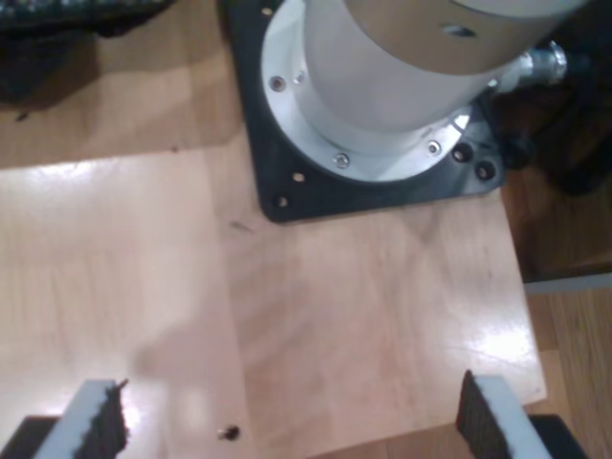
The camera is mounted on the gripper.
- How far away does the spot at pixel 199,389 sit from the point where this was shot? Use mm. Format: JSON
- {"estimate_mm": 302}
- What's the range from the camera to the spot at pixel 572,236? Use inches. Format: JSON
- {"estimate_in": 45.8}
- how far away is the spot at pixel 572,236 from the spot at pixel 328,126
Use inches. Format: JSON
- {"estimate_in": 40.0}
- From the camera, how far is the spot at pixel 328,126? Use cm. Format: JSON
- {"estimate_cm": 28.6}
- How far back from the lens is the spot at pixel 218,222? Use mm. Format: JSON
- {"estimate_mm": 316}
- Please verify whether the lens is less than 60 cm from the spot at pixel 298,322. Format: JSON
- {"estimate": true}
